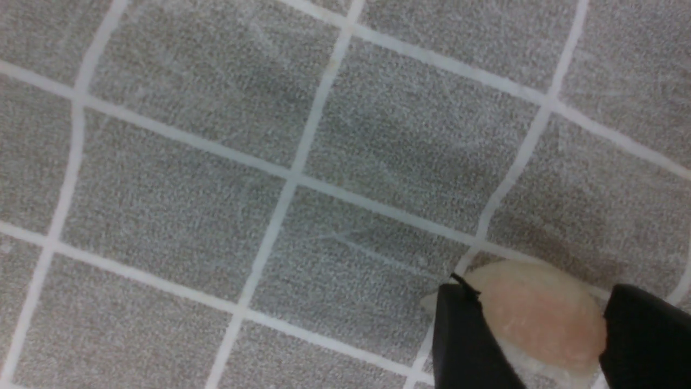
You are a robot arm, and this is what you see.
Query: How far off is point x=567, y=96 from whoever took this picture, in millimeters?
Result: 112 millimeters
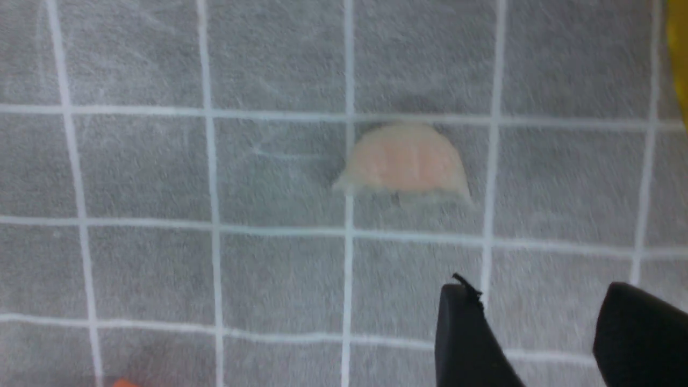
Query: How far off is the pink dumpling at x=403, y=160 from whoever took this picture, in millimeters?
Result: 161 millimeters
